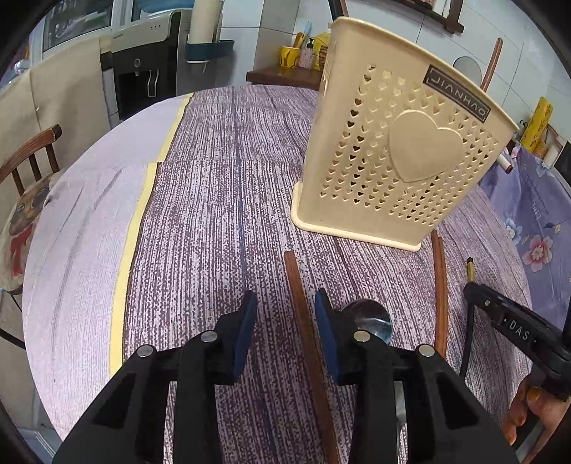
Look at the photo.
How much distance lies between the spot at pixel (202, 240) and the spot at pixel (268, 260), point to point?
(A) 5 centimetres
(B) 3 centimetres
(C) 10 centimetres
Answer:
A
From the camera, how far is the spot at pixel (250, 233)?
(A) 16 centimetres
(B) 9 centimetres
(C) 32 centimetres
Answer:
A
How far does the camera sit from the spot at pixel (259, 102)?
(A) 35 centimetres
(B) 161 centimetres
(C) 58 centimetres
(D) 96 centimetres
Answer:
A
I'd like the distance from the camera to the spot at pixel (324, 205).
(A) 9 centimetres
(B) 5 centimetres
(C) 28 centimetres
(D) 16 centimetres
Answer:
D
Report the point-to-point distance between the spot at pixel (250, 233) and the spot at pixel (122, 201).
(A) 13 centimetres
(B) 25 centimetres
Answer:
A
Find out if the spot at pixel (458, 243) is farther than 50 centimetres from the camera
(A) Yes
(B) No
Answer:
B
